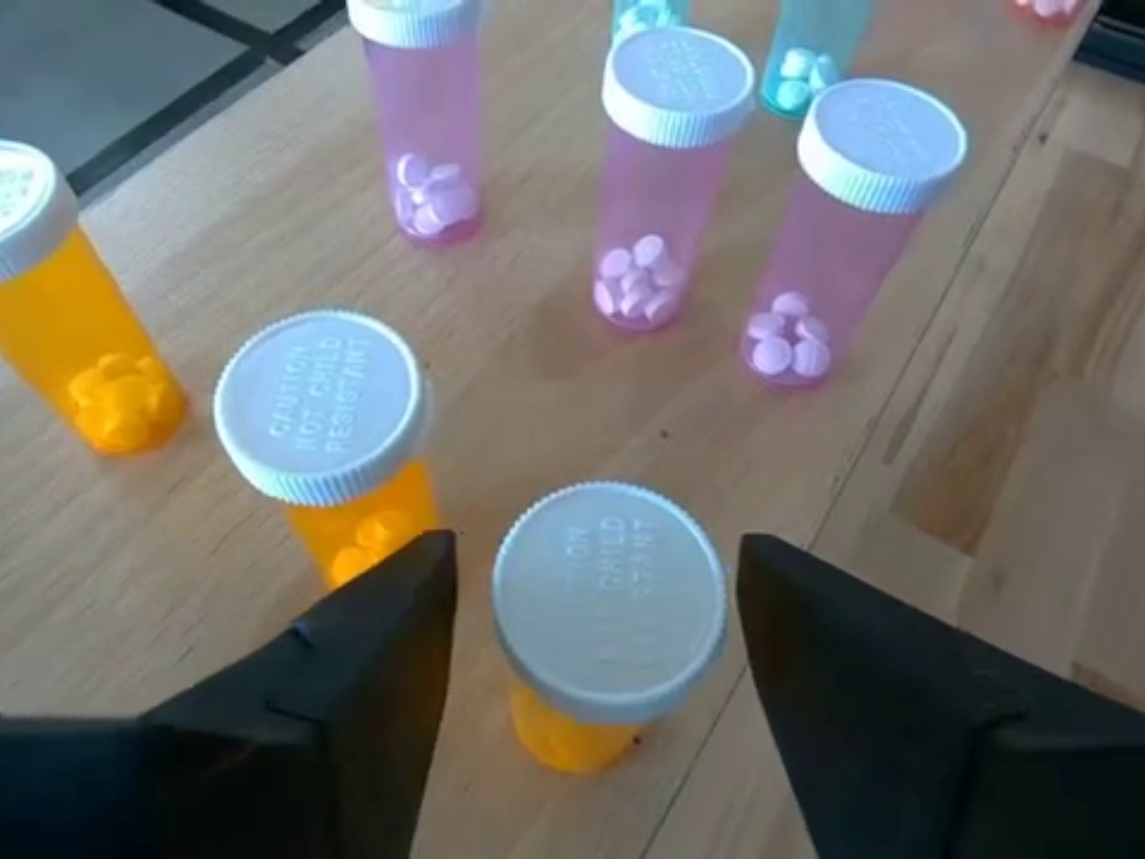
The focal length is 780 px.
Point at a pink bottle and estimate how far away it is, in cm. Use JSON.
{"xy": [883, 139], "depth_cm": 12.6}
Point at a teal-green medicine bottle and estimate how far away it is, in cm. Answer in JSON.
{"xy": [793, 87], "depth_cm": 22.1}
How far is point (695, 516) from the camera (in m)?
0.156
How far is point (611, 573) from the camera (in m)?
0.087
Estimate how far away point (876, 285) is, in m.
0.151
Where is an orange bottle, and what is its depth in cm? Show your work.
Position in the image: (323, 397)
Opposite edges: (256, 486), (425, 383)
Size in the image = √((425 − 256)² + (486 − 383)²) = 198 px
Actual size ≈ 2.5 cm
Distance from the camera = focal length × actual size / size in the image = 780 × 2.5 / 198 = 9.8 cm
